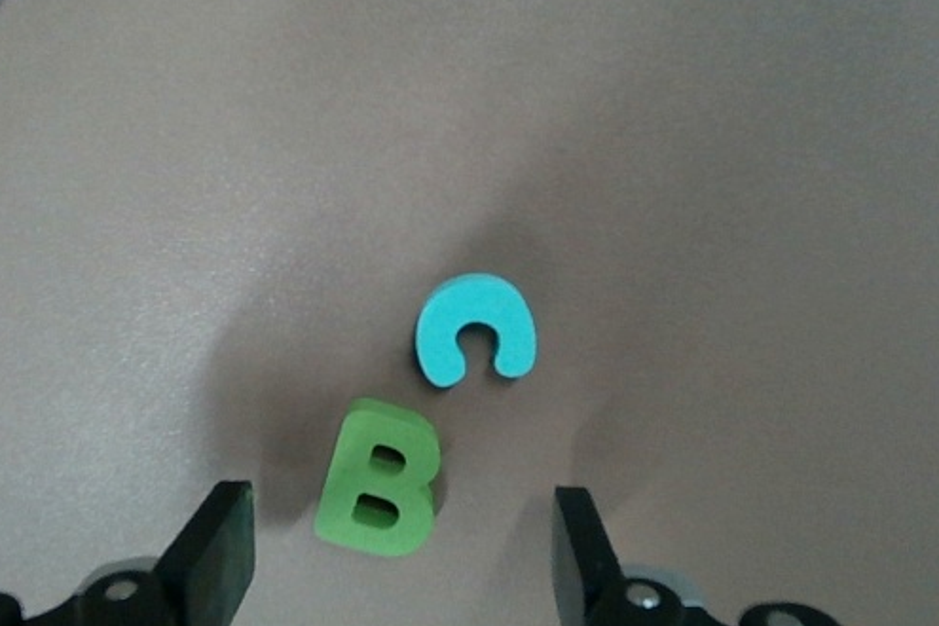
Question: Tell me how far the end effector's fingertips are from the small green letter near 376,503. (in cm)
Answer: 1.1

